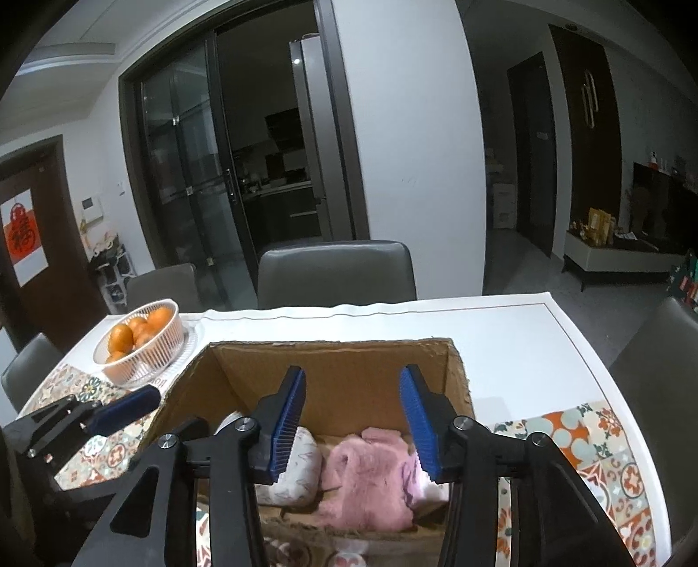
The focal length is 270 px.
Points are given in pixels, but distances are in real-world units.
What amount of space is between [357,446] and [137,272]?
2231 mm

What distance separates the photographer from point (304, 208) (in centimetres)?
320.2

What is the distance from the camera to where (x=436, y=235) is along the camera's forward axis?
126.5cm

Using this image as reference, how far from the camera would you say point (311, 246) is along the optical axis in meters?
0.611

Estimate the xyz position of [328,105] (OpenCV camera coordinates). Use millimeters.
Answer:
(-104, -897, 1153)

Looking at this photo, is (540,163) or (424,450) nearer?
(424,450)

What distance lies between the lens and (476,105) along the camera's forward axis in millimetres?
940

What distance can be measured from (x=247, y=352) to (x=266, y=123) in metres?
3.523

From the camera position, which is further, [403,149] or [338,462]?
[403,149]

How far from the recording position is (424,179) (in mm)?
1153

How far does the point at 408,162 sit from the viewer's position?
112.7cm

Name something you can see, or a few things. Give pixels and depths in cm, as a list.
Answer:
- pink fluffy cloth (370, 477): 20.2 cm

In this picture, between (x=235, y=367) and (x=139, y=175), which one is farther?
(x=139, y=175)

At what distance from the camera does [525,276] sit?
6.380ft

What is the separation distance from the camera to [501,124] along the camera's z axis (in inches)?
98.89

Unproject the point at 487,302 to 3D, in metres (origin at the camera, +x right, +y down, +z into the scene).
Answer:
(0.271, 0.033, 0.485)

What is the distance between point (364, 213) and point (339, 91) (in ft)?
2.012

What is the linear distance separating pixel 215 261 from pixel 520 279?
232.4 centimetres
